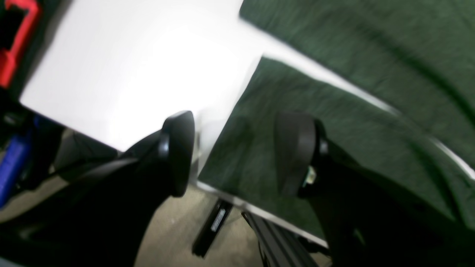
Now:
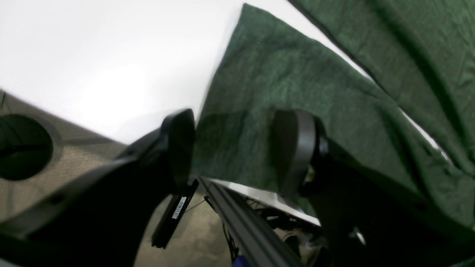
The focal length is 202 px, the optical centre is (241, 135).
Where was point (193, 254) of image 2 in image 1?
out of view
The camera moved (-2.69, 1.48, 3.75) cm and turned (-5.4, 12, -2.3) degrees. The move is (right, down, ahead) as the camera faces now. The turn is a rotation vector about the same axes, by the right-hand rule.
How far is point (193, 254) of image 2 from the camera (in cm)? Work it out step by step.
Match in image 1: out of view, so can't triangulate
Estimated depth ≈ 98.8 cm
